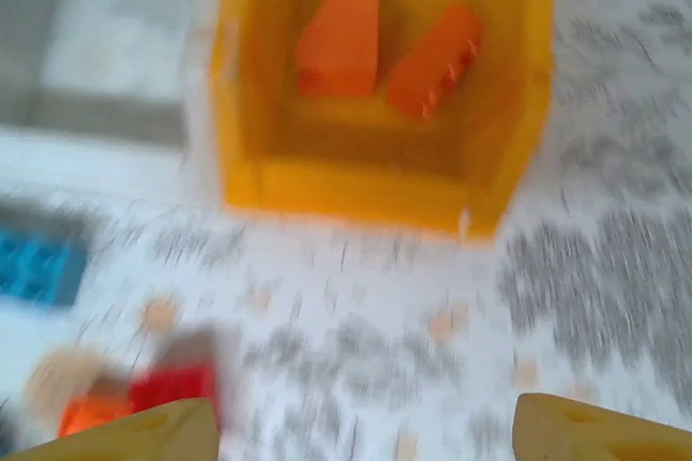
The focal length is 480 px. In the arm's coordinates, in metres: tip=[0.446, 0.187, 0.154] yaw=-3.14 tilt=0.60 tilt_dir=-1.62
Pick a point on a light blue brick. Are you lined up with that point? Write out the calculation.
Light blue brick: pixel (20, 262)
Spot straight below the gripper: (352, 357)
Error right in the picture: about -0.150 m
Error up in the picture: about 0.046 m
Picture right, in the arm's axes = (cos(yaw), sin(yaw)) = (cos(-3.14), sin(-3.14)) = (-1.000, -0.002)
Picture up, in the arm's axes = (-sin(yaw), cos(yaw)) = (0.002, -1.000)
Move = error right * picture right + error up * picture up = -0.150 * (-1.000, -0.002) + 0.046 * (0.002, -1.000) = (0.150, -0.046) m
Target = tip + move = (0.446, 0.187) + (0.150, -0.046) = (0.596, 0.141) m
Distance to move = sqrt(0.150^2 + (-0.046)^2) = 0.157 m
Lined up (within 0.02 m)? 0.157 >= 0.02, so no
